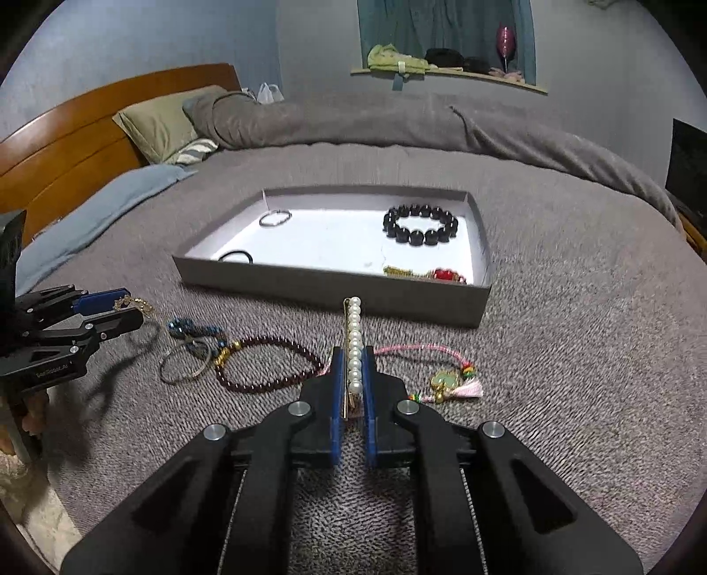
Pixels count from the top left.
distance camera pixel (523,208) 32.6 cm from the camera.
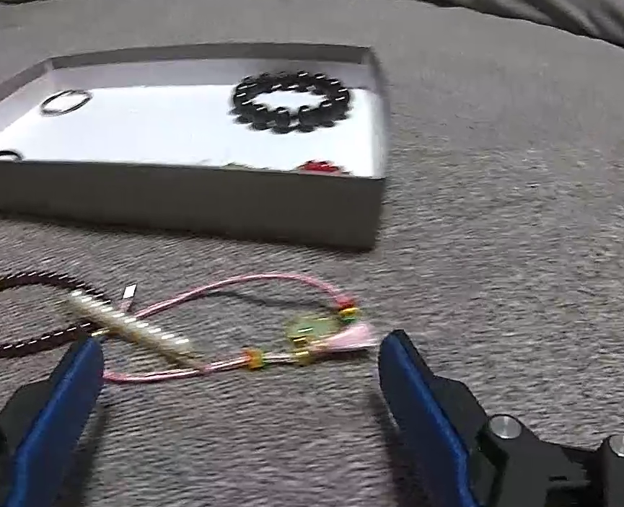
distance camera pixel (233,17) 51.1 cm from the camera.
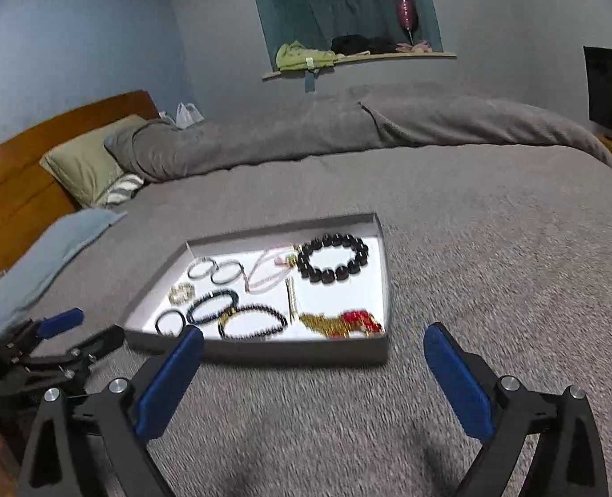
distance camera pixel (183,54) 183.1 cm from the camera.
